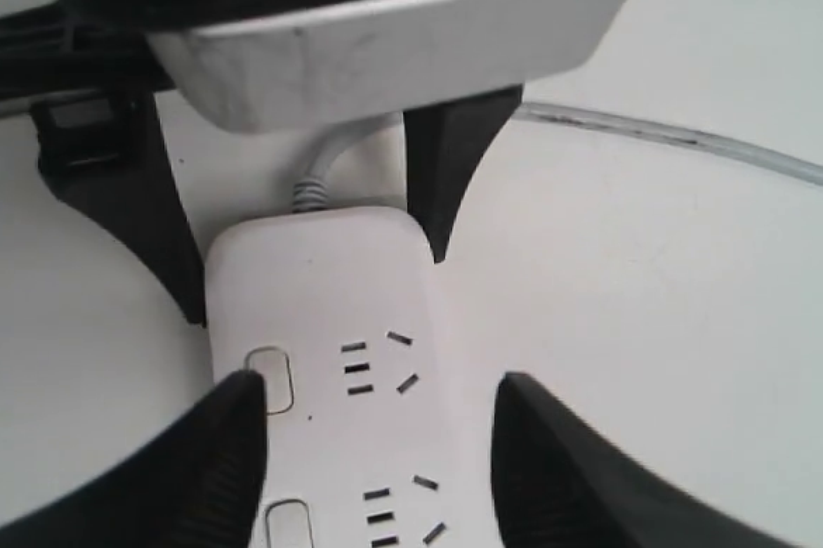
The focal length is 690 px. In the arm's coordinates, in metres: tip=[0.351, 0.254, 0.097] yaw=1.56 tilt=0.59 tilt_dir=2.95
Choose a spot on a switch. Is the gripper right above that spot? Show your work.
Switch: pixel (268, 361)
Where the gripper would land: (339, 444)
Error right in the picture ≈ -0.021 m
Error up in the picture ≈ 0.023 m
Picture right, in the arm's axes = (cos(yaw), sin(yaw)) = (cos(1.56), sin(1.56)) = (0.011, 1.000)
Picture up, in the arm's axes = (-sin(yaw), cos(yaw)) = (-1.000, 0.011)
Move = error right · picture right + error up · picture up = -0.021 · (0.011, 1.000) + 0.023 · (-1.000, 0.011) = (-0.023, -0.021) m
Goal = tip + move = (0.351, 0.254) + (-0.023, -0.021) = (0.328, 0.233) m
Distance to move = √((-0.023)² + (-0.021)²) = 0.031 m
Lined up (within 0.02 m)? 0.031 ≥ 0.02, so no
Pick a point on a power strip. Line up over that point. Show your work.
Power strip: pixel (375, 531)
Where the gripper would land: (339, 444)
Error right in the picture ≈ 0.010 m
Error up in the picture ≈ -0.023 m
Picture right, in the arm's axes = (cos(yaw), sin(yaw)) = (cos(1.56), sin(1.56)) = (0.011, 1.000)
Picture up, in the arm's axes = (-sin(yaw), cos(yaw)) = (-1.000, 0.011)
Move = error right · picture right + error up · picture up = 0.010 · (0.011, 1.000) + (-0.023) · (-1.000, 0.011) = (0.023, 0.010) m
Goal = tip + move = (0.351, 0.254) + (0.023, 0.010) = (0.374, 0.264) m
Distance to move = √(0.023² + 0.010²) = 0.025 m
Lined up before moving (within 0.02 m)? 0.025 ≥ 0.02, so no
